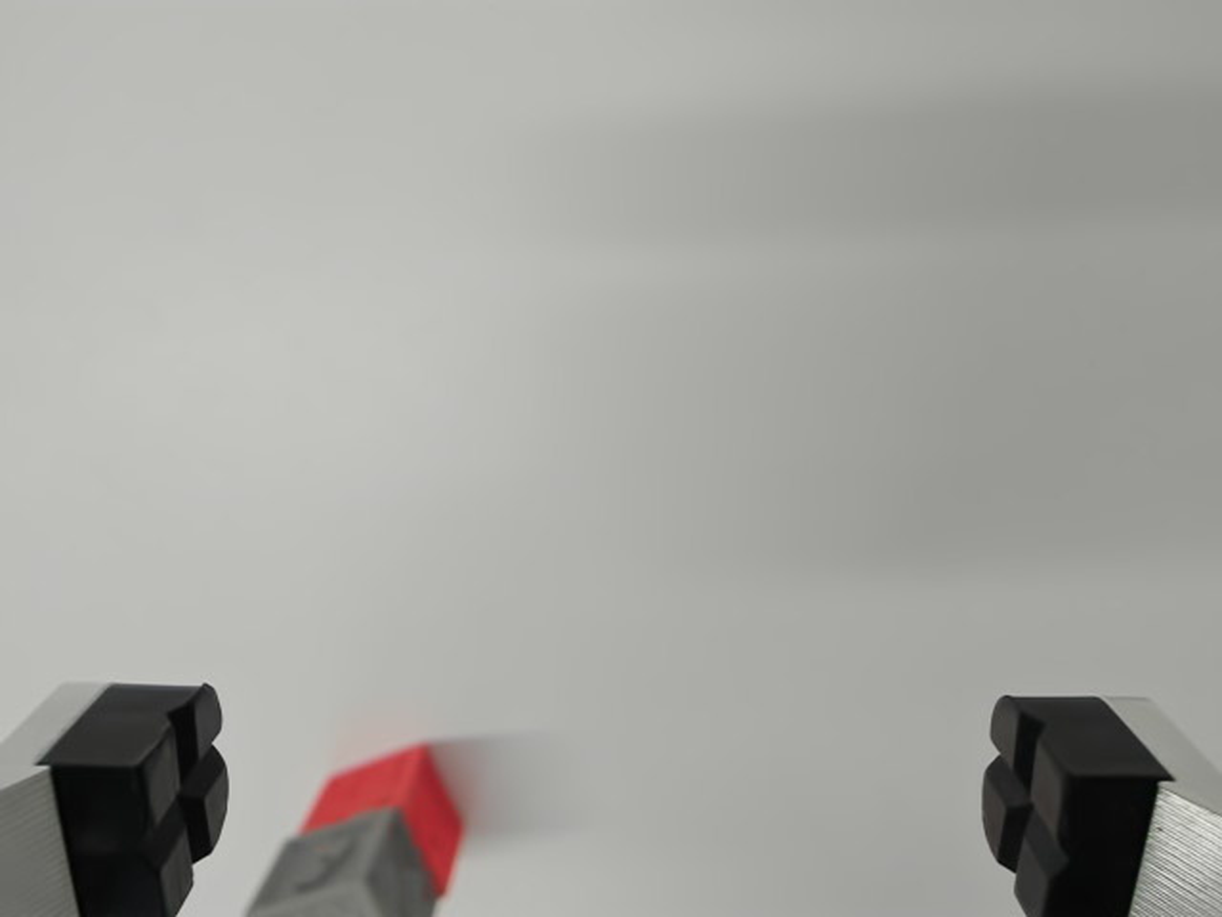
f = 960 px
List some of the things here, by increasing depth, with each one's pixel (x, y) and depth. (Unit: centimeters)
1. gray cube: [367, 864]; 39.8 cm
2. red cube: [407, 782]; 45.7 cm

